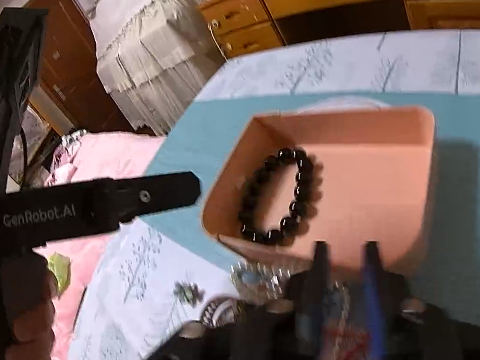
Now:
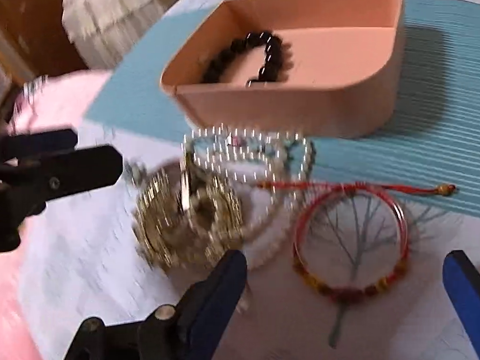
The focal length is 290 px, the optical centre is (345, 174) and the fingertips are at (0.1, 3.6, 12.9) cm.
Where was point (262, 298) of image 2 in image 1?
out of view
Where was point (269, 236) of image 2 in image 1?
out of view
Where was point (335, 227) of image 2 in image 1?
out of view
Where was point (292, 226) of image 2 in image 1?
out of view
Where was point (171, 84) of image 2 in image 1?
[212, 232]
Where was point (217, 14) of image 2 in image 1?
[248, 133]
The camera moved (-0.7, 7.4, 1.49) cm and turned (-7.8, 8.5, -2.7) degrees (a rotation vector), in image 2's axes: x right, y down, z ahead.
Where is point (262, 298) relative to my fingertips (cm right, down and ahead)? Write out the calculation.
Match in image 1: out of view, so can't triangulate
Depth ≈ 14.1 cm
Right of the camera ≈ -4.5 cm
Down from the camera ≈ 6.7 cm
From the fingertips = (right, down, depth) - fingertips = (-4.5, 6.7, 14.1) - (0.1, 3.6, 12.9) = (-4.6, 3.1, 1.2) cm
If I closed now, would that point be between the fingertips? no
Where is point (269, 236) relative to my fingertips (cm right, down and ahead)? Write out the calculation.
Match in image 1: out of view, so can't triangulate
Depth ≈ 15.7 cm
Right of the camera ≈ -4.3 cm
Down from the camera ≈ 3.5 cm
From the fingertips = (right, down, depth) - fingertips = (-4.3, 3.5, 15.7) - (0.1, 3.6, 12.9) = (-4.4, -0.1, 2.8) cm
If I closed now, would that point be between the fingertips? no
